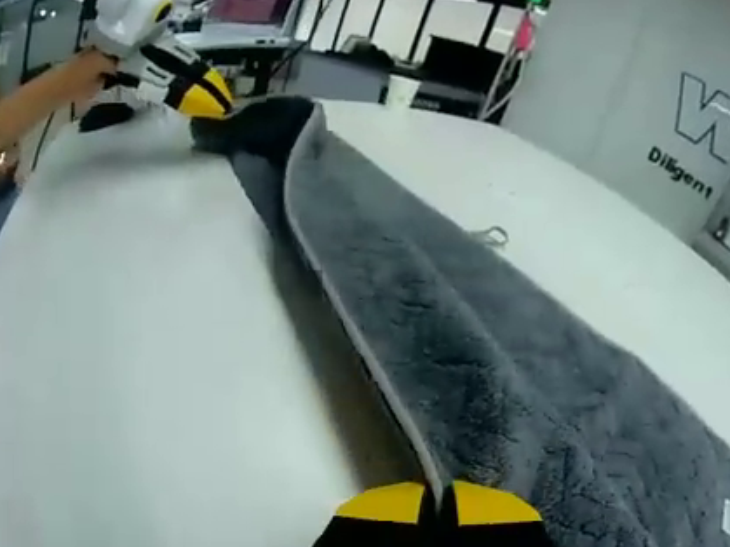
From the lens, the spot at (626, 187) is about 2055 millimeters away.
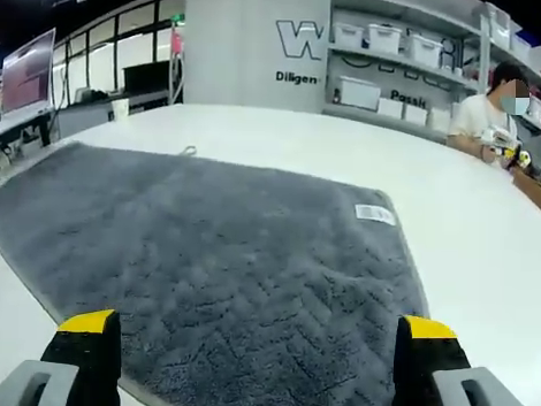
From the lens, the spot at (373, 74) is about 2203 millimeters away.
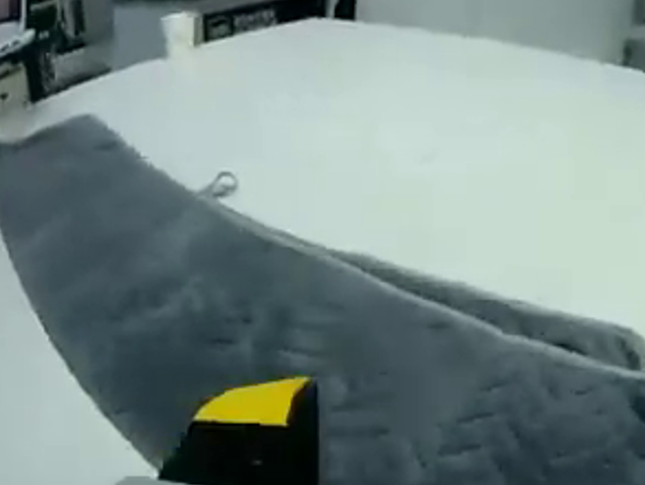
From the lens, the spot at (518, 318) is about 247 millimeters away.
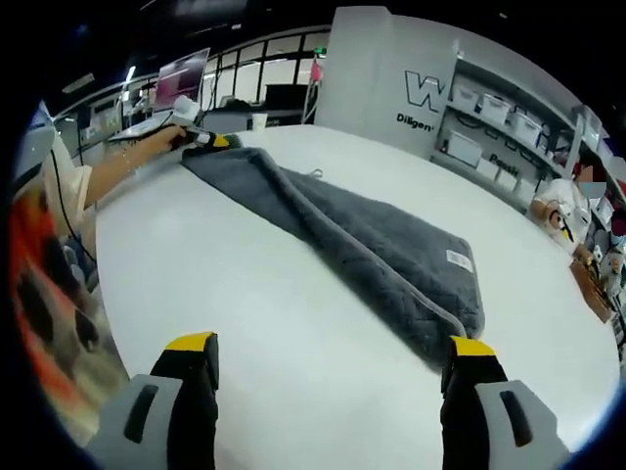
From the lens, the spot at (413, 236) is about 305 millimeters away.
